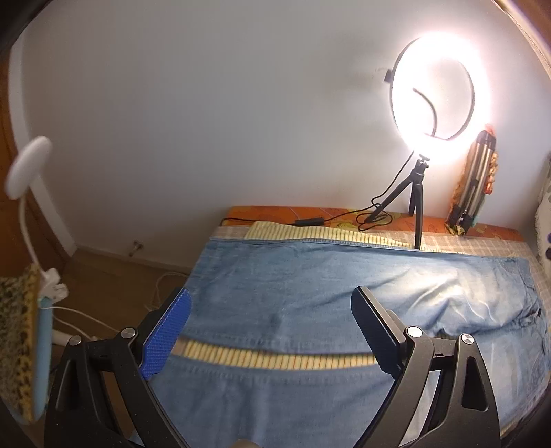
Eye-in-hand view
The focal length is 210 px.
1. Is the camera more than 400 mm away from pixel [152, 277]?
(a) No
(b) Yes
b
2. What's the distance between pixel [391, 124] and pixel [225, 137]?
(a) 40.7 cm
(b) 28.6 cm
a
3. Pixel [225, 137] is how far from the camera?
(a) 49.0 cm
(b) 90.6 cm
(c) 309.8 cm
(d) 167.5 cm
a
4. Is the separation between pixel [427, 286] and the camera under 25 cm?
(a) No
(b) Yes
a
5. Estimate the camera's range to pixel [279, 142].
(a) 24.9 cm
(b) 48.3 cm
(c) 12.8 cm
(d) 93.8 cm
b
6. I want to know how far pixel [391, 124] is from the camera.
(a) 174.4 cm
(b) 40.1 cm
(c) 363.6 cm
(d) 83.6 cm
b
